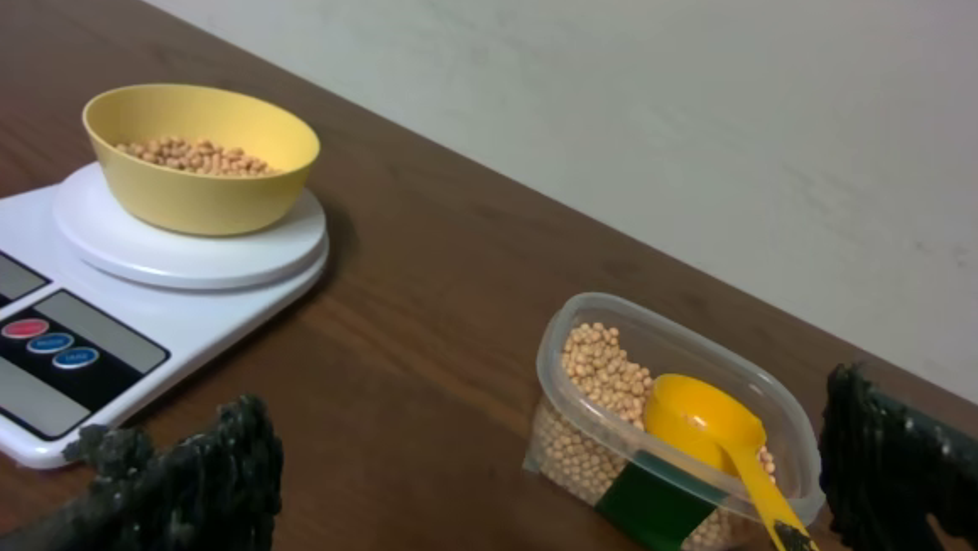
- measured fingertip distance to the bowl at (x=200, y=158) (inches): 12.8
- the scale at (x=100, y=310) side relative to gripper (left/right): left
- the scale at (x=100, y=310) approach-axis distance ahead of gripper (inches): 6.0
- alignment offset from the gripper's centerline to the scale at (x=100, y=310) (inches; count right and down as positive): [-8.3, 2.6]
